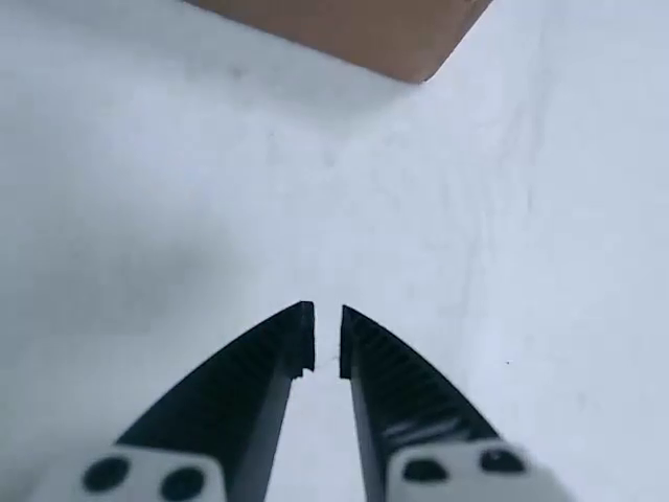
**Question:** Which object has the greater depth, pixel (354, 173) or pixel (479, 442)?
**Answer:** pixel (354, 173)

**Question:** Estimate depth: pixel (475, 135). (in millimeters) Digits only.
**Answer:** 238

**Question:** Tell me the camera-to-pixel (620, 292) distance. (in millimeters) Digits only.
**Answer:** 232

